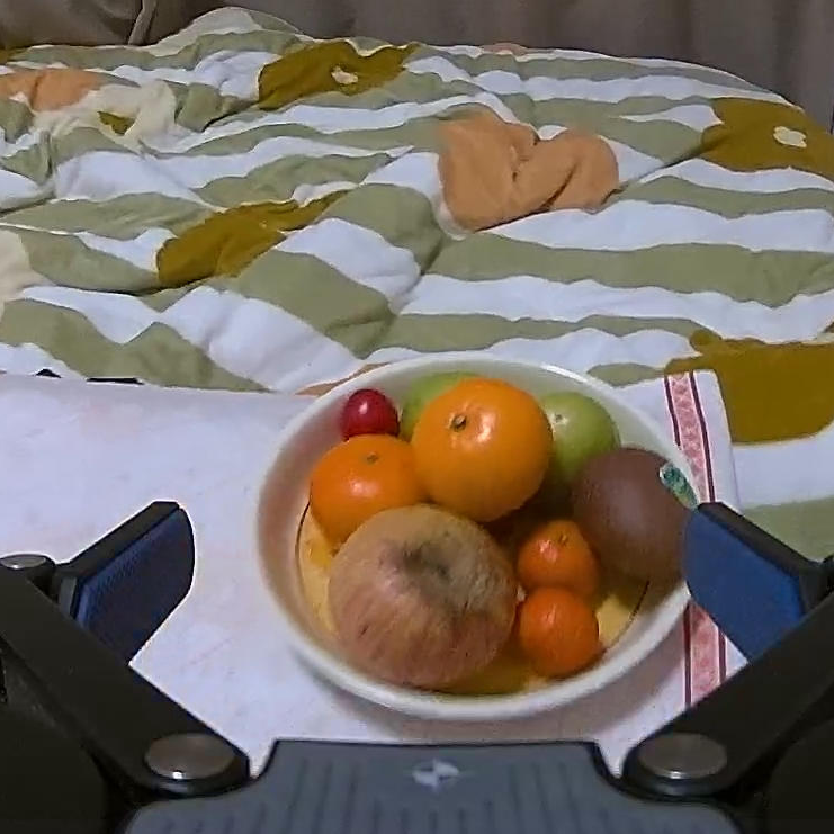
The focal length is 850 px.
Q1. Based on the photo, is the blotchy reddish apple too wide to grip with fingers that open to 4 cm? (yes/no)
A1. yes

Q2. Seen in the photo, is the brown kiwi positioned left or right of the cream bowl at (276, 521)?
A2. right

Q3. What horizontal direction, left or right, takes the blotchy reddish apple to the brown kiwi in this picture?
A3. right

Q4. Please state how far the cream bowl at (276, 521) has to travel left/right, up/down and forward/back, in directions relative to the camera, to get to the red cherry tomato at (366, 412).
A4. 3.9 cm to the right, 4.7 cm up, 3.4 cm forward

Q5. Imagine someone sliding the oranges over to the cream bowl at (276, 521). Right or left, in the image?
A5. left

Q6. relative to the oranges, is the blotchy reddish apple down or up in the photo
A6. down

